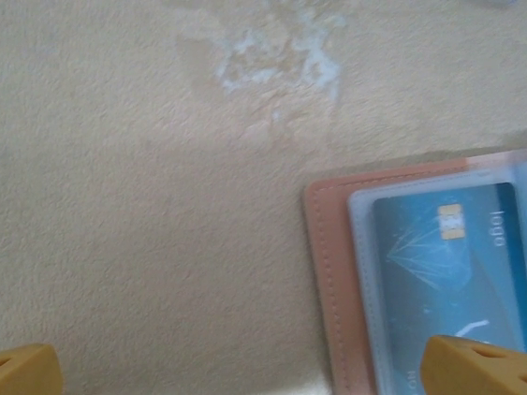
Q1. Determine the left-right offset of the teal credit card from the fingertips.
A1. The left-right offset of the teal credit card with respect to the end effector is 70 mm right.

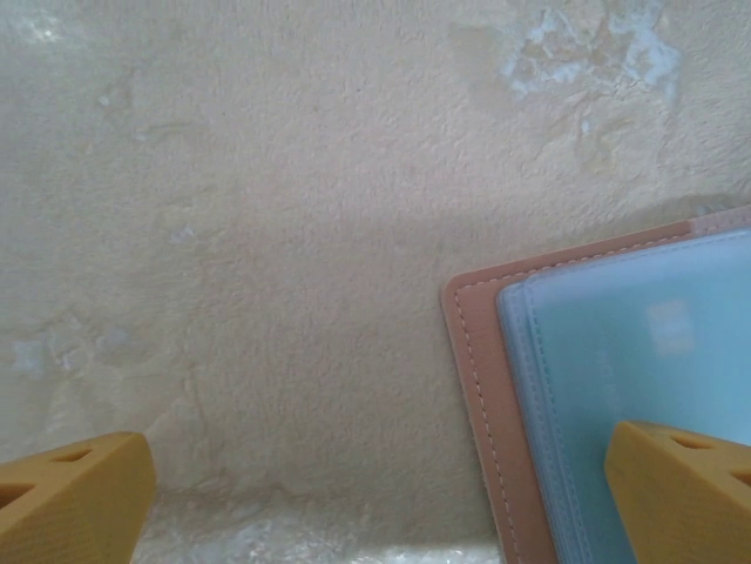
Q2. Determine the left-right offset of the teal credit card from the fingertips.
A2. The left-right offset of the teal credit card with respect to the end effector is 56 mm right.

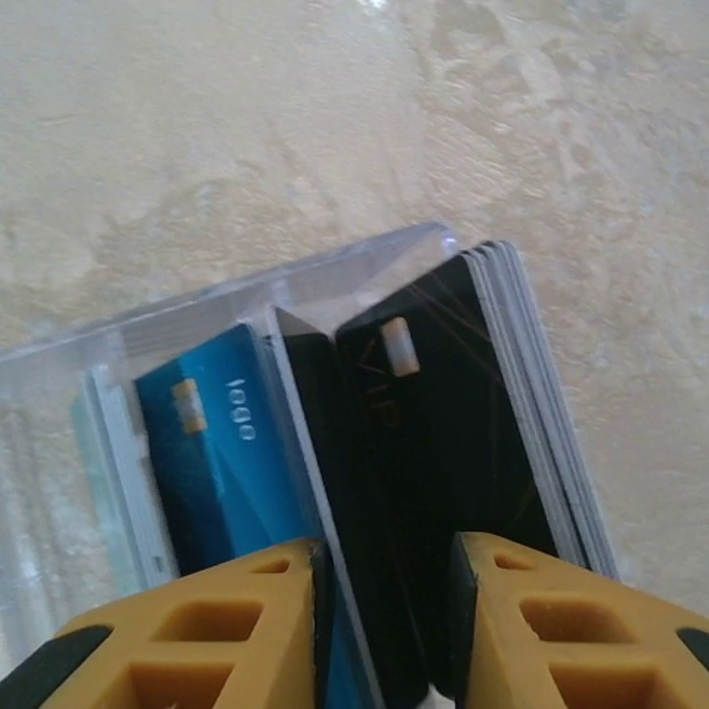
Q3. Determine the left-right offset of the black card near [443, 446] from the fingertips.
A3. The left-right offset of the black card near [443, 446] with respect to the end effector is 9 mm right.

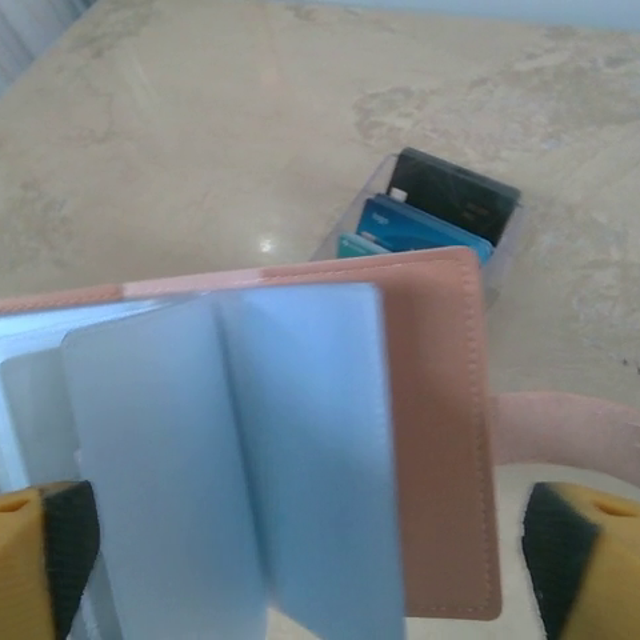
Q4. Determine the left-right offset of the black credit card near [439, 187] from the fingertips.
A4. The left-right offset of the black credit card near [439, 187] with respect to the end effector is 83 mm right.

